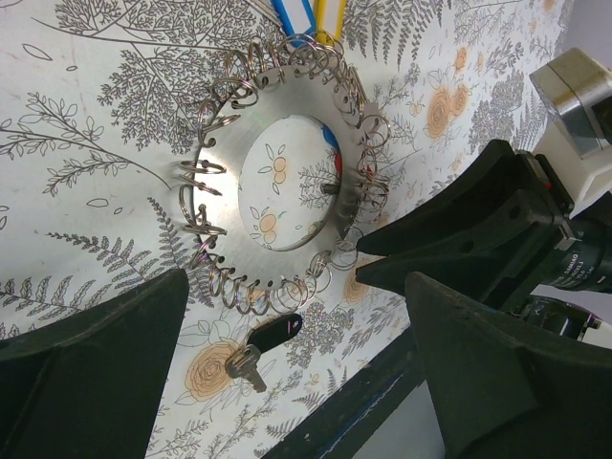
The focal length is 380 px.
### Let me know the depth of the surface at (x=383, y=210).
Options: 48.3 cm | 22.0 cm | 71.6 cm | 32.6 cm
32.6 cm

### From the camera's point of view, which is nearer: the surface at (x=305, y=289) or the surface at (x=221, y=132)?
Options: the surface at (x=305, y=289) | the surface at (x=221, y=132)
the surface at (x=221, y=132)

### How far away from the viewer does the surface at (x=226, y=329) sit?
Options: 230.8 cm | 50.3 cm | 23.5 cm | 107.7 cm
23.5 cm

### Checking: how far is the surface at (x=348, y=349) from my camera right now?
Options: 137.2 cm | 55.2 cm | 87.1 cm | 35.1 cm
35.1 cm

